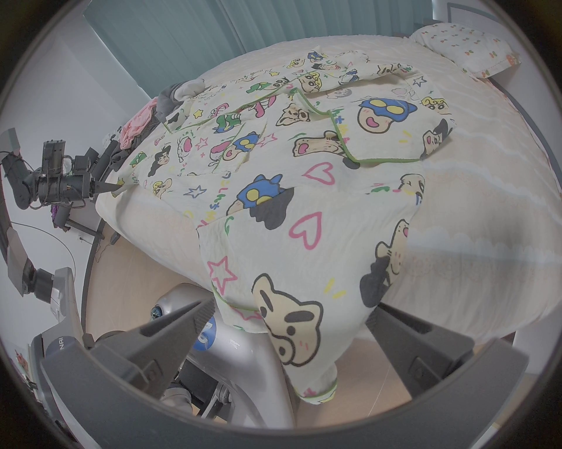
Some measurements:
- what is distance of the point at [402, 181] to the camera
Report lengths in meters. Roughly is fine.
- 0.09 m
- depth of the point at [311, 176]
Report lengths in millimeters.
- 108 mm
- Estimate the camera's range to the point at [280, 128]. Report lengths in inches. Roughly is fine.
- 6 in
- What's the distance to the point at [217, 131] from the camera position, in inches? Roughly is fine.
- 8 in
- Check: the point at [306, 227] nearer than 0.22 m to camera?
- Yep
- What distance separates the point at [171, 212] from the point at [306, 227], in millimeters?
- 169 mm
